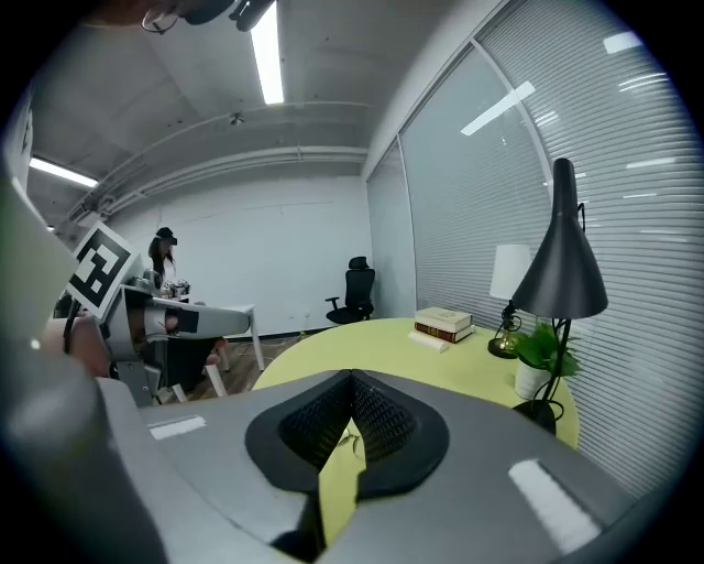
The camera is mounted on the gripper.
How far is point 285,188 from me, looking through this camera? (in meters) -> The z-distance from the camera to point 285,188 is 2.372 m.
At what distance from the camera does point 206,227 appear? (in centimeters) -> The estimated depth of point 206,227 from the camera is 215.0 cm.
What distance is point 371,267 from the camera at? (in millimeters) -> Point 371,267 lies at roughly 2606 mm from the camera.
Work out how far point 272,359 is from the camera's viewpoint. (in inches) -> The depth of point 272,359 is 73.8 in.
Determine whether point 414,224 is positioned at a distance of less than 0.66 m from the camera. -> Nope
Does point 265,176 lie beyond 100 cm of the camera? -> Yep
